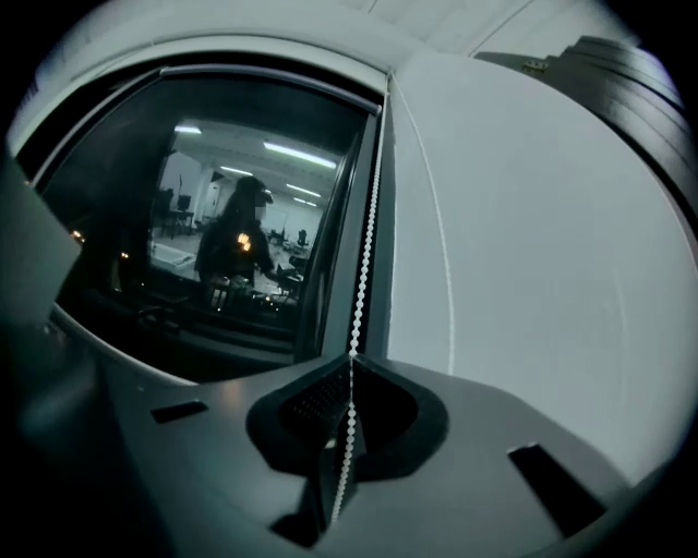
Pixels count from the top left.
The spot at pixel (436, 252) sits 148 mm from the camera.
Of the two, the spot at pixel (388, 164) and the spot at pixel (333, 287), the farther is the spot at pixel (388, 164).
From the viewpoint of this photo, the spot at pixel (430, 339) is 129 mm away.
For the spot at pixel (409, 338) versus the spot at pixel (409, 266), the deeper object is the spot at pixel (409, 266).
